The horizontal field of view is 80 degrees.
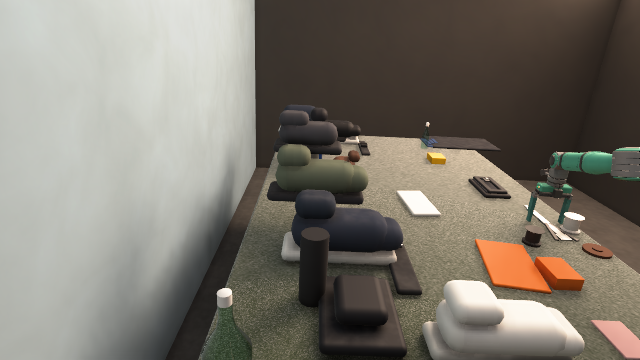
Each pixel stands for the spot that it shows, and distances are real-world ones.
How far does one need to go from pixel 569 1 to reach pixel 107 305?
4604mm

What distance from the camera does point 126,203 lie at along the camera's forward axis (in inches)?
53.48

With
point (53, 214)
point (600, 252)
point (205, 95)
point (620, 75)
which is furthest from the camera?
point (620, 75)

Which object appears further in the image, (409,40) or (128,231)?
(409,40)

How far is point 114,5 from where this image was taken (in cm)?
121.7

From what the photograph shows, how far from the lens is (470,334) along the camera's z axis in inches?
35.01

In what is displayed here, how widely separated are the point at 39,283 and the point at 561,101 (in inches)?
186.21

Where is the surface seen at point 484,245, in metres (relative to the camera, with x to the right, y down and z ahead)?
(0.630, 0.251, 1.465)

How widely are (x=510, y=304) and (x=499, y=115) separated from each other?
12.124 ft

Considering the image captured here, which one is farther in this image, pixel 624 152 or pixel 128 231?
pixel 128 231

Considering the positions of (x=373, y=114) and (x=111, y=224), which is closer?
(x=111, y=224)

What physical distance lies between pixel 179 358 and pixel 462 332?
145.2cm

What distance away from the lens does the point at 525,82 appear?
406.8cm

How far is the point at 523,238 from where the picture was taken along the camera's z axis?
5.039 feet

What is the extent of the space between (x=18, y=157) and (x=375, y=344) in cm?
92.9

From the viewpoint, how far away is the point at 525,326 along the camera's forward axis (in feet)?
2.96

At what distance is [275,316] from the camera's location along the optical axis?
1060 mm

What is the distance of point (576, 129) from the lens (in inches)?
167.38

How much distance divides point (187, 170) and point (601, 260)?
6.138 ft

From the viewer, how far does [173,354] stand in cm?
184.2

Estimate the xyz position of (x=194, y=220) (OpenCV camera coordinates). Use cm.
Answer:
(-71.0, 22.9, 216.5)

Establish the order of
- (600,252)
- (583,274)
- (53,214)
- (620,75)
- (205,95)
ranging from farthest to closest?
1. (620,75)
2. (205,95)
3. (600,252)
4. (583,274)
5. (53,214)

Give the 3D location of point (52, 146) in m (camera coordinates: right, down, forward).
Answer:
(-0.671, -0.084, 0.960)
